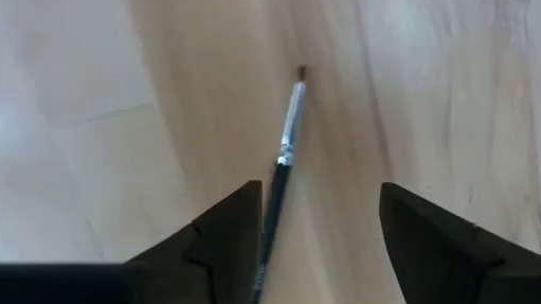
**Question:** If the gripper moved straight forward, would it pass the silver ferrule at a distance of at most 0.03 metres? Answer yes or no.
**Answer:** yes

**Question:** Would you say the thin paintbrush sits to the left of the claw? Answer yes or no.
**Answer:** yes

